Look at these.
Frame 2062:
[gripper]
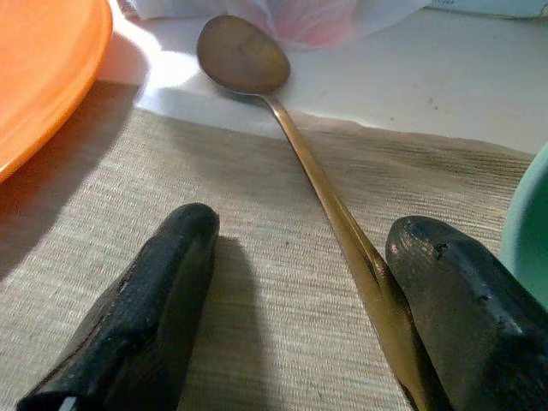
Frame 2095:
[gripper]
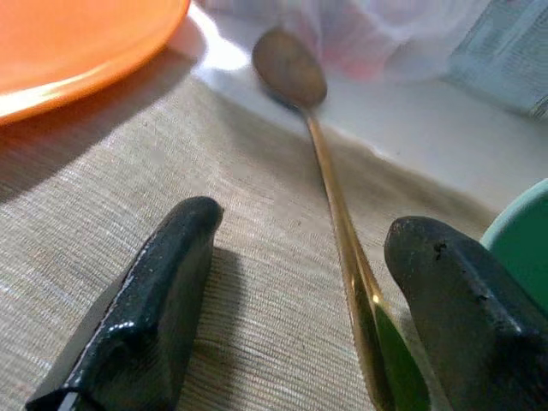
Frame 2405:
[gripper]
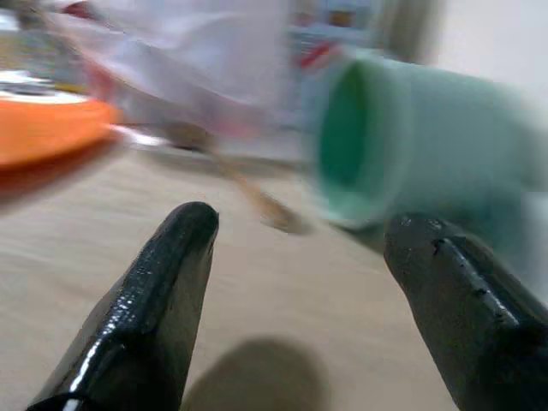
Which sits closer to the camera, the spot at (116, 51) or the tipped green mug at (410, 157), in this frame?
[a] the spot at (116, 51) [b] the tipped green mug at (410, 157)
[b] the tipped green mug at (410, 157)
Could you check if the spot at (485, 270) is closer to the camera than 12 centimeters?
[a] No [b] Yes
[b] Yes
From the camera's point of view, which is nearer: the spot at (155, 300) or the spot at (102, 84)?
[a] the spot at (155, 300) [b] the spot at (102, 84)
[a] the spot at (155, 300)
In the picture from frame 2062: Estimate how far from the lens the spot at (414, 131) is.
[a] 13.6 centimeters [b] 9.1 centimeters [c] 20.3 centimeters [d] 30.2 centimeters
[a] 13.6 centimeters
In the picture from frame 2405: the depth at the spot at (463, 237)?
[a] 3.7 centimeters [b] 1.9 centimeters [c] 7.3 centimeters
[c] 7.3 centimeters
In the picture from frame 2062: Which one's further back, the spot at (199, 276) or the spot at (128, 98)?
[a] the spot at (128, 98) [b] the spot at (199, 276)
[a] the spot at (128, 98)
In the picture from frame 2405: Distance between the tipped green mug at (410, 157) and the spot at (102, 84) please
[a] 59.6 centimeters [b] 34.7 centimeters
[b] 34.7 centimeters
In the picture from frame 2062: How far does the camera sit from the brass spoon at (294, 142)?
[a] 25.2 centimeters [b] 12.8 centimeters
[b] 12.8 centimeters
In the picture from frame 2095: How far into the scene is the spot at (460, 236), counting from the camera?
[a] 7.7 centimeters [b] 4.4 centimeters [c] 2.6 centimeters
[a] 7.7 centimeters
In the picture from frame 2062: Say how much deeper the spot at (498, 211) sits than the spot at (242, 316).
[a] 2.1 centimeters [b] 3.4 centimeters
[a] 2.1 centimeters
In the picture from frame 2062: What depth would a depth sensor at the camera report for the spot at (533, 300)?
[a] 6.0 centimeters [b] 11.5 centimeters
[a] 6.0 centimeters
